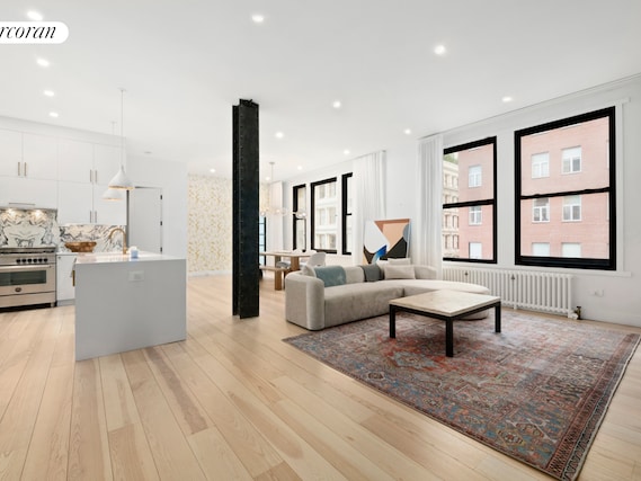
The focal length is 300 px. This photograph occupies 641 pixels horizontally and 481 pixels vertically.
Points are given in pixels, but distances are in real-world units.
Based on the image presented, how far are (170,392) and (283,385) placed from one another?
2.76ft

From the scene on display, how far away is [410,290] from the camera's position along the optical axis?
4.79 m

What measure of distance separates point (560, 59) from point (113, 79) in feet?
17.3

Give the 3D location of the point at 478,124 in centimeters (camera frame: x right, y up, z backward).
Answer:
(277, 205, -549)

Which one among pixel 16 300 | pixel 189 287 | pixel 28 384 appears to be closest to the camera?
pixel 28 384

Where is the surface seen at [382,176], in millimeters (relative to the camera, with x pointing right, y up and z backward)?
(1401, 1472, -7016)

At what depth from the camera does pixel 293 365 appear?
2.74 meters

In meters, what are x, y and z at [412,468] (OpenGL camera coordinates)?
(0.46, -1.14, -1.54)

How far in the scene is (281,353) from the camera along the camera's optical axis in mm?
3028

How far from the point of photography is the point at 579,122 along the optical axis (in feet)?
15.1

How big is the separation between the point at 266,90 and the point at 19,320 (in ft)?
15.5

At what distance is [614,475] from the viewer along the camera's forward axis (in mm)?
1546

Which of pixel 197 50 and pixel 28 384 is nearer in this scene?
pixel 28 384

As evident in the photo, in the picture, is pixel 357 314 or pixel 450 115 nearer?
pixel 357 314

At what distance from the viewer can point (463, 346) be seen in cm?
328

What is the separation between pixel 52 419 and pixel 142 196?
254 inches

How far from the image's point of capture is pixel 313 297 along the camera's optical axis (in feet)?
12.4

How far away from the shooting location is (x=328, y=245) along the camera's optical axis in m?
8.94

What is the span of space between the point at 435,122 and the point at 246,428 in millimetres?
5394

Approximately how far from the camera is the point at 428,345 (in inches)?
130

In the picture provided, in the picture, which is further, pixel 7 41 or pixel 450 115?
pixel 450 115

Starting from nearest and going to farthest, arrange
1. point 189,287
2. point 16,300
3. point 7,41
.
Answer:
1. point 7,41
2. point 16,300
3. point 189,287

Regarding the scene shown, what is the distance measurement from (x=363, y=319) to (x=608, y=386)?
2.48 metres
